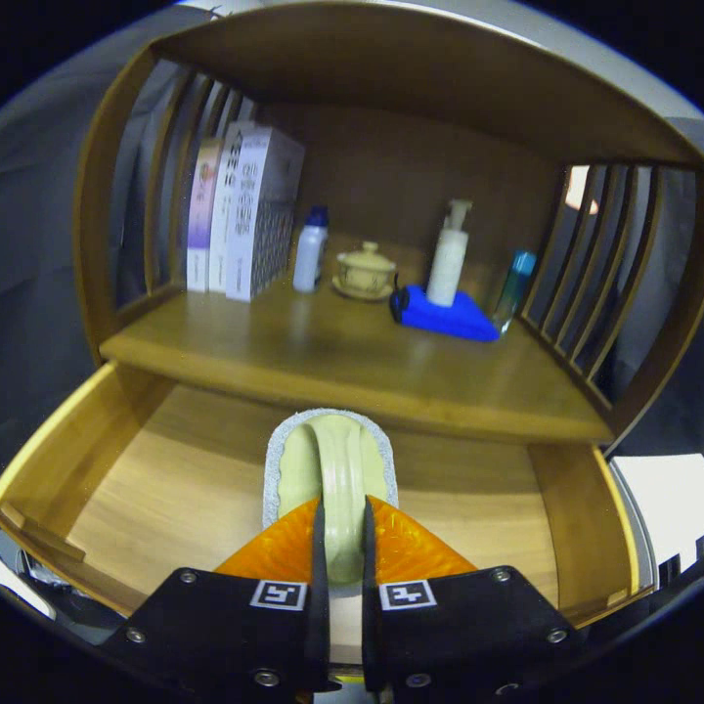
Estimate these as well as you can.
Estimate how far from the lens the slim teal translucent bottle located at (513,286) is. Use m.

0.415m

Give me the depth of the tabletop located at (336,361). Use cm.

29.1cm

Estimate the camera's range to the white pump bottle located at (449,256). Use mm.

412mm

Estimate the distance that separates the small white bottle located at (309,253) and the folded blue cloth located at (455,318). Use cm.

21.1cm

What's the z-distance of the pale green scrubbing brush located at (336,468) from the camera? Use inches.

5.6in

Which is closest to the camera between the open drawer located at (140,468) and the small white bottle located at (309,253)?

The open drawer

